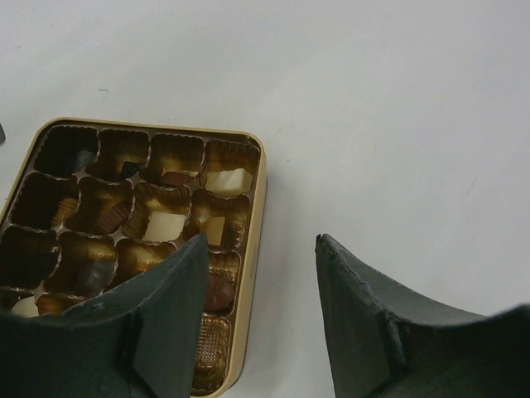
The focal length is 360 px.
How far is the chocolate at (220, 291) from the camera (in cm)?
24.0
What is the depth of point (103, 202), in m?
0.274
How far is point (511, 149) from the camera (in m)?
0.318
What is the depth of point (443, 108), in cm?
33.8
